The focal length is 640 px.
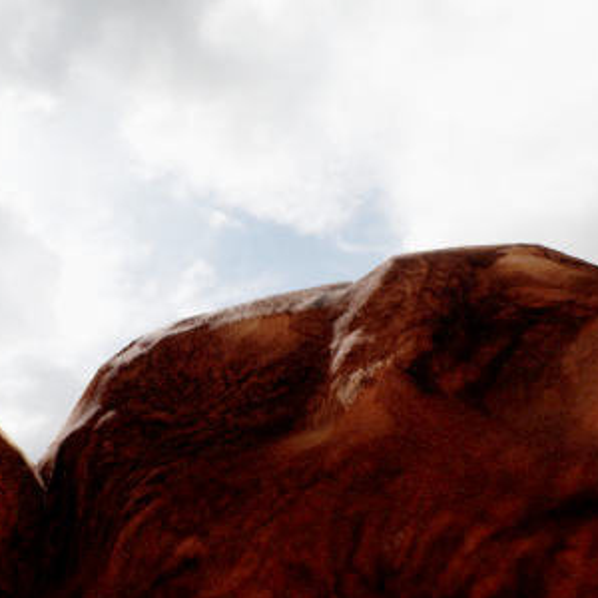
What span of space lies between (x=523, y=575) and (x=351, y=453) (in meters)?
2.66

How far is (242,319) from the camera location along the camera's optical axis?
40.8 feet

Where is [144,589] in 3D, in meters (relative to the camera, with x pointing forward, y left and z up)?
(8.43, 2.18, -4.08)

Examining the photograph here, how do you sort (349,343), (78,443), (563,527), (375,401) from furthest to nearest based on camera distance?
(78,443) > (349,343) > (375,401) > (563,527)

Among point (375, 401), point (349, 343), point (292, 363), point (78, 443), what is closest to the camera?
point (375, 401)

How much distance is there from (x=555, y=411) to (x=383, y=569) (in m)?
2.82

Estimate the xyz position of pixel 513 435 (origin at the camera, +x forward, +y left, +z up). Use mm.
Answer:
(7564, -2449, -1633)

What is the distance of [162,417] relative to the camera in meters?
11.8

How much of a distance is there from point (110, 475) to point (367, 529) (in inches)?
224

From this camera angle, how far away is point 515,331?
28.4 ft

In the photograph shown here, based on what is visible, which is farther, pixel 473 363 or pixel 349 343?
pixel 349 343

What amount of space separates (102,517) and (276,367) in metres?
3.97

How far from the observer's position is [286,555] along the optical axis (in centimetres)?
738

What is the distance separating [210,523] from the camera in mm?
8554

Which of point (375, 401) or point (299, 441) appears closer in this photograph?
point (375, 401)

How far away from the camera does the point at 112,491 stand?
10.7m

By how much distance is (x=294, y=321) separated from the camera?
11603 millimetres

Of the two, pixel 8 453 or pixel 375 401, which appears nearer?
pixel 375 401

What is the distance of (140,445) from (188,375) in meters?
1.71

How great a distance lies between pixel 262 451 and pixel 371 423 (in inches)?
81.9

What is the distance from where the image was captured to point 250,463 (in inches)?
365

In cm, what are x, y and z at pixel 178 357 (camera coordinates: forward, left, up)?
(1271, 249, -125)

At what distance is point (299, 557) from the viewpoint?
285 inches
